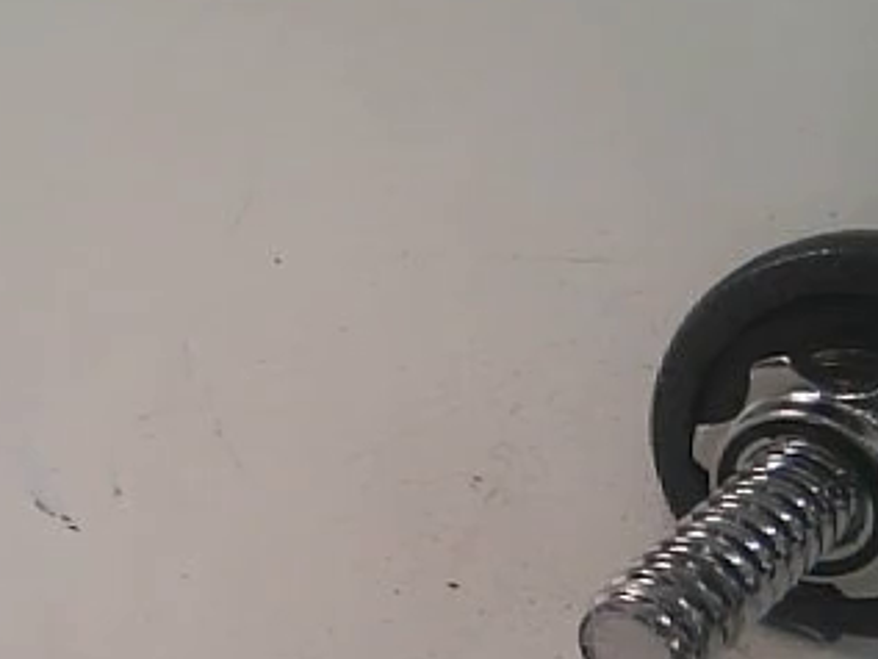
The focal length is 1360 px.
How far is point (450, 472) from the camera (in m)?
0.32
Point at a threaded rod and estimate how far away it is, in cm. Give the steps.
Position in the image: (793, 502)
Edge pixels: (680, 526), (764, 613)
Size in the image = √((764 - 680)² + (613 - 526)²) = 121 px
Actual size ≈ 2.0 cm
Depth = focal length · actual size / size in the image = 1360 · 2.0 / 121 = 22.5 cm
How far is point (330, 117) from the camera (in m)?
0.45
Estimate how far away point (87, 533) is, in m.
0.29
